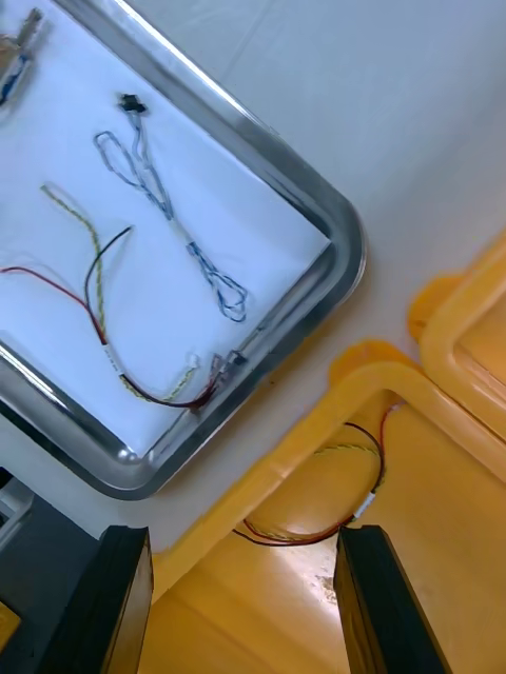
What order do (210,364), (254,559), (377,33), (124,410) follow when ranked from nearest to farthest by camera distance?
1. (377,33)
2. (210,364)
3. (124,410)
4. (254,559)

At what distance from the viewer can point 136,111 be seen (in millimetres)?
249

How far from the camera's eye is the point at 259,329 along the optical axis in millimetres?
273

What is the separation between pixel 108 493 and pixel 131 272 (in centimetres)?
15.9

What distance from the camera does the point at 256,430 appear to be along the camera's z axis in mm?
301

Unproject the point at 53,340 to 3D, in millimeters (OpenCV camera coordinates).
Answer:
(-140, 3, 304)

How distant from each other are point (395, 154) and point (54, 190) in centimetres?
21.4

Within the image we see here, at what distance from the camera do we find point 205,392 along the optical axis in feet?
0.952

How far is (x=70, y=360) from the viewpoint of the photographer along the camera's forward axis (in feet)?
1.004

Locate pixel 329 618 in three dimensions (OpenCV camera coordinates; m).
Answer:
(0.070, 0.231, 0.337)

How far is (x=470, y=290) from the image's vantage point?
187 mm

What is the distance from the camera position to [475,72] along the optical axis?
8.67 inches

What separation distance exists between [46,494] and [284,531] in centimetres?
20.2

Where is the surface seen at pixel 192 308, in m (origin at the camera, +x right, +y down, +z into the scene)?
(-0.034, -0.019, 0.278)

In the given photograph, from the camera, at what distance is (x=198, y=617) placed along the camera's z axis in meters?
0.352

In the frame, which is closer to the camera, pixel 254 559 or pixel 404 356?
pixel 404 356

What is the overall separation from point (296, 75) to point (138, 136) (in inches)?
3.92

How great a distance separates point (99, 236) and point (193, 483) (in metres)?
0.196

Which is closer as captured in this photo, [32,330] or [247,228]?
[247,228]

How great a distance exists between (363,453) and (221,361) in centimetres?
11.7

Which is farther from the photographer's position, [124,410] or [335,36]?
[124,410]

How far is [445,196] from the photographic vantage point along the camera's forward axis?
0.784 ft

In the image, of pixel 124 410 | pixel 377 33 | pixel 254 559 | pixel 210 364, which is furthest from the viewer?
pixel 254 559
